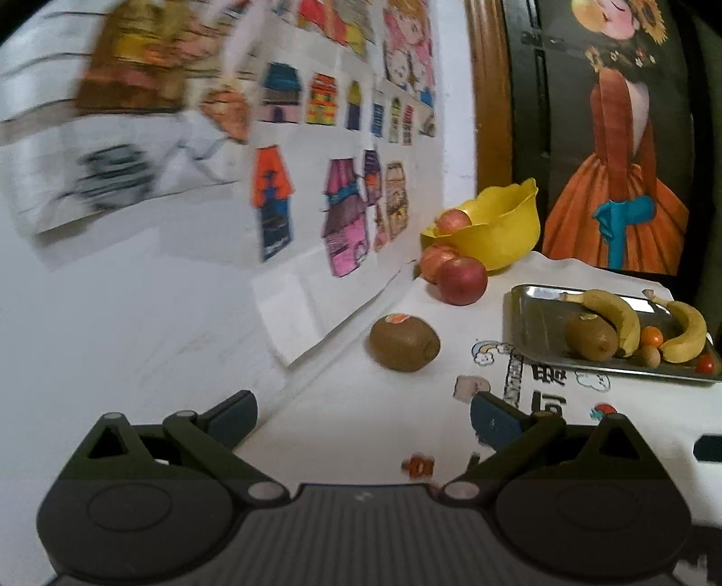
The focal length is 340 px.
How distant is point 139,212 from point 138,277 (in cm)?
3.3

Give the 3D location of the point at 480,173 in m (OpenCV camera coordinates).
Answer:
(0.244, -0.295, 0.636)

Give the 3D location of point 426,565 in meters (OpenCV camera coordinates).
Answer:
(0.009, 0.038, 0.039)

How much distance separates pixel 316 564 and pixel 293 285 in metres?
0.225

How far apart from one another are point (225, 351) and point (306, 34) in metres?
0.254

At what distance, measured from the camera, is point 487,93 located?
552 mm

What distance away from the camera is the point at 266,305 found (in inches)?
8.96

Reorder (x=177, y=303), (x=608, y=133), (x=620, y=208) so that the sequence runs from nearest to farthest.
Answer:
1. (x=177, y=303)
2. (x=608, y=133)
3. (x=620, y=208)

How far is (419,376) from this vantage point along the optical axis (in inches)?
11.65

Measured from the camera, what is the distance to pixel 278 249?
0.771 ft

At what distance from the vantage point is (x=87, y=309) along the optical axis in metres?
0.114

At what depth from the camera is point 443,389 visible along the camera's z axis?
278 millimetres

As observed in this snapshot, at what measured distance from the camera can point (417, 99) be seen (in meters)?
0.441

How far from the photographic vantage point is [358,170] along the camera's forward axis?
1.032 feet

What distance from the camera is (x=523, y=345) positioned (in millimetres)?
324

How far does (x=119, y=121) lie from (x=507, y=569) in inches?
7.85

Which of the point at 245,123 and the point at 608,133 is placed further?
the point at 608,133

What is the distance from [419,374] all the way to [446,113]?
58.1 centimetres

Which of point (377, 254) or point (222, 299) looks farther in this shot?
point (377, 254)

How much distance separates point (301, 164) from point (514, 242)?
0.362m

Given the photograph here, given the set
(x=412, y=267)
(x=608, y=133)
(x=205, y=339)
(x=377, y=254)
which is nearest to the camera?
(x=205, y=339)

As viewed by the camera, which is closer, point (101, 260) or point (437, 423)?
point (101, 260)

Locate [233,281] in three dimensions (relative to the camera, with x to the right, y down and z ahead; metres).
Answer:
(-0.084, -0.020, 0.201)
